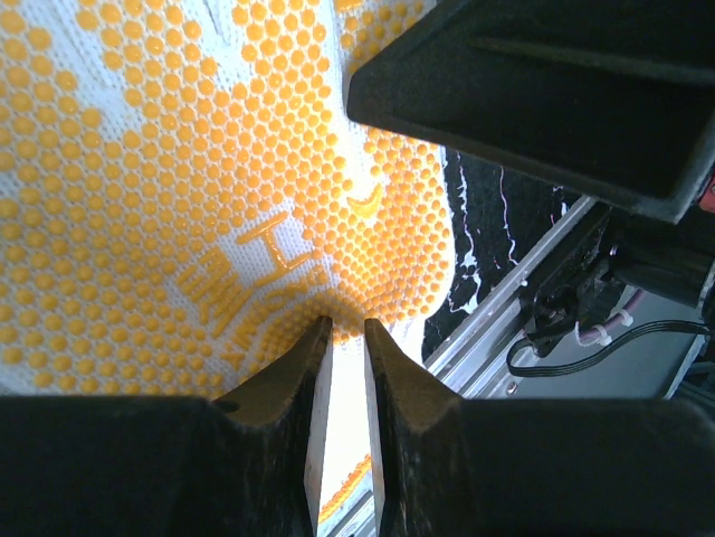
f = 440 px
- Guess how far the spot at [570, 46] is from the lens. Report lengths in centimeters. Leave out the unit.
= 8.6
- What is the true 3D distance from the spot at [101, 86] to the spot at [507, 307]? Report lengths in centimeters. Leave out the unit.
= 22.7
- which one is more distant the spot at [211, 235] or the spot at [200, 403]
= spot at [211, 235]
